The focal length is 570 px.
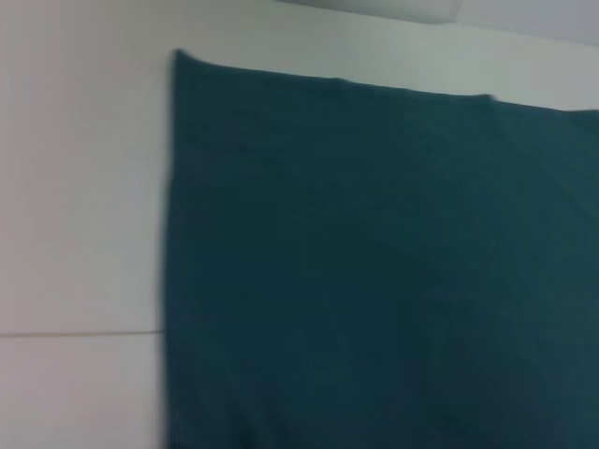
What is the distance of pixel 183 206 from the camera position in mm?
425

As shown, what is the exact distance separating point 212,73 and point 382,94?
0.617ft

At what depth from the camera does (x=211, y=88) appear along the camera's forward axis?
0.560 meters

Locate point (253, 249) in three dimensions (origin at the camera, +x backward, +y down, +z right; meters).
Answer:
(-0.406, 0.015, -0.029)

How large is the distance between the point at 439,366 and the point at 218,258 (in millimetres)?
161

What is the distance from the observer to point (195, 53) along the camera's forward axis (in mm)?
614

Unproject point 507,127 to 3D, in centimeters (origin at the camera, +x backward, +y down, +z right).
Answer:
(-64.1, -11.2, 23.9)

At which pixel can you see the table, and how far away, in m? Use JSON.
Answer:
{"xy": [75, 186], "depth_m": 0.417}

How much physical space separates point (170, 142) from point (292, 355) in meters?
0.227

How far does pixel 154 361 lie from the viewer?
0.322m

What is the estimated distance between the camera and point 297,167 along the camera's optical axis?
494mm

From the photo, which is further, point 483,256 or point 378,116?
point 378,116

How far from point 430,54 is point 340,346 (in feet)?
1.730

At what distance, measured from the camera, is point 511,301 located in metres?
0.424

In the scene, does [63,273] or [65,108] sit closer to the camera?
[63,273]

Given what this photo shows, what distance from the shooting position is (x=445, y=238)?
46.4cm

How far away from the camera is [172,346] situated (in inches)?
13.06

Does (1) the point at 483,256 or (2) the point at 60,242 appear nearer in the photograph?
(2) the point at 60,242
